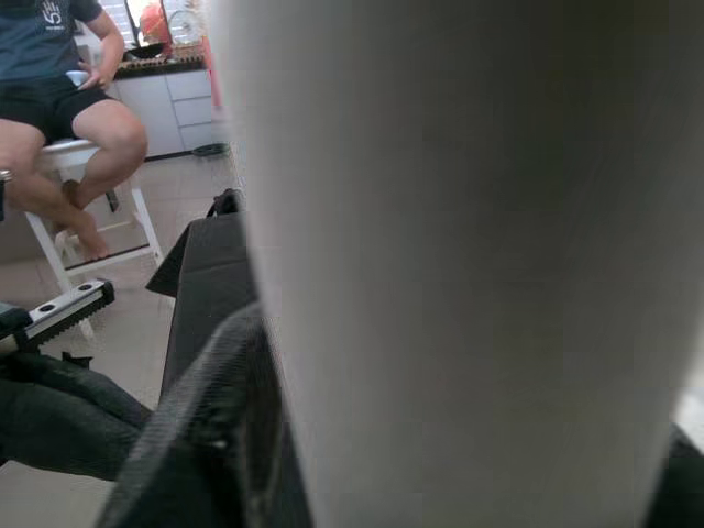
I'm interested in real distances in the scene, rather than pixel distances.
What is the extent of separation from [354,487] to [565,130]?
52mm

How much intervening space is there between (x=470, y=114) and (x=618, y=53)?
14 mm

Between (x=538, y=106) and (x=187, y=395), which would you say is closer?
(x=538, y=106)

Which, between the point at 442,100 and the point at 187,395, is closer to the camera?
the point at 442,100

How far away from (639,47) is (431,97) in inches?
0.72

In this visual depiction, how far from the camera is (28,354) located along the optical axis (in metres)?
0.170

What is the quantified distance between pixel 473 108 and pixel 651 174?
2.0cm

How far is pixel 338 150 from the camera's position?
45 millimetres

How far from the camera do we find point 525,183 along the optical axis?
4.3 cm

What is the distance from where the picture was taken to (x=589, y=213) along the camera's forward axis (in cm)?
4.5

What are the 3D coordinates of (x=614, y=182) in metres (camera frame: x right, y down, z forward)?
(0.026, -0.008, 0.044)

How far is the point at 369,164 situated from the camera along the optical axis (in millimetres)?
45

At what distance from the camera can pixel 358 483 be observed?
2.38 inches

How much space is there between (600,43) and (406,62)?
17 millimetres

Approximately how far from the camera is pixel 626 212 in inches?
1.78

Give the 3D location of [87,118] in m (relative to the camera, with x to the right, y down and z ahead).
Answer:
(-0.697, -0.372, 1.168)

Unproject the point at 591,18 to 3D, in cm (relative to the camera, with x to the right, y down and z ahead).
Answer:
(2.0, -2.0, 3.7)

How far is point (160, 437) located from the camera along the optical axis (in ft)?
0.187

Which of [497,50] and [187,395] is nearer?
[497,50]

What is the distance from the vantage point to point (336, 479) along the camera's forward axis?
6.2 cm
